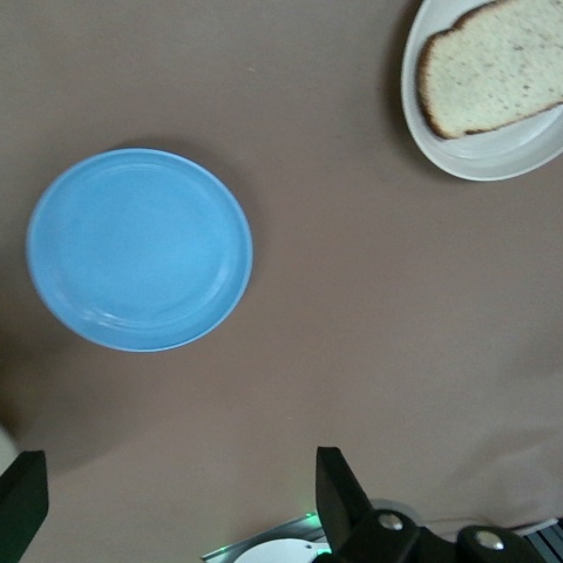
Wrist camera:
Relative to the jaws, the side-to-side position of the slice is 25 centimetres right.
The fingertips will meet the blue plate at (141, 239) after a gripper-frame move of 6 centimetres left, 8 centimetres up and 26 centimetres forward.
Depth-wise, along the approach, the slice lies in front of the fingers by 23 centimetres.
